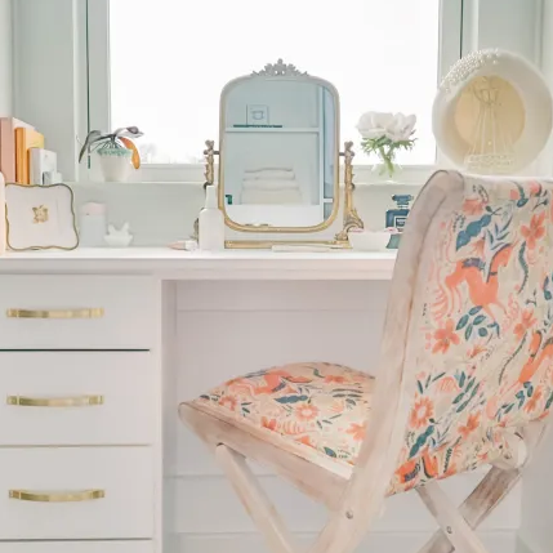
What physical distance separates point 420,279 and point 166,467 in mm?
1022

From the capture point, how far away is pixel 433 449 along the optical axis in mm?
1452

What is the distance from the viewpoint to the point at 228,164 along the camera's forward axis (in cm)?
233

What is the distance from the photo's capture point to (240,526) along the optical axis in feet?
8.03

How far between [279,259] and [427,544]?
73 centimetres

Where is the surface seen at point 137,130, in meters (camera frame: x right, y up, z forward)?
(-0.37, 0.39, 2.39)

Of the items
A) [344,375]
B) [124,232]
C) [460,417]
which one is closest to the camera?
[460,417]

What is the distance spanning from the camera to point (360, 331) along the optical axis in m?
2.46

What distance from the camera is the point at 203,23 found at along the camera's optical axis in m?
2.52

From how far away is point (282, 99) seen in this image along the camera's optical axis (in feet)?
7.74

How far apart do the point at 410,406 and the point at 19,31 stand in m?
1.60

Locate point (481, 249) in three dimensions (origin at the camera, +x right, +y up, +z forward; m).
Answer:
(0.31, 0.04, 1.36)

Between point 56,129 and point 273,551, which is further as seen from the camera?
point 56,129

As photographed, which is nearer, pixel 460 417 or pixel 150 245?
pixel 460 417

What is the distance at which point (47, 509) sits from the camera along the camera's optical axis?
1823 mm

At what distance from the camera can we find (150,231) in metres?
2.43

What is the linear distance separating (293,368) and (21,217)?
706 millimetres

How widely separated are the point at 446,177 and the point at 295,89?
118cm

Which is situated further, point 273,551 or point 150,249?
point 150,249

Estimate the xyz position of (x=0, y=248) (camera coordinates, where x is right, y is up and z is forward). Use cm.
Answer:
(-57, 6, 186)

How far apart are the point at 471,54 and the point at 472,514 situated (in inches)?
46.0

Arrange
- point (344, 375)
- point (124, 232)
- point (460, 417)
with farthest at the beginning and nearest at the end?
point (124, 232), point (344, 375), point (460, 417)

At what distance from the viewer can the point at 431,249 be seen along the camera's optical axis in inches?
50.9
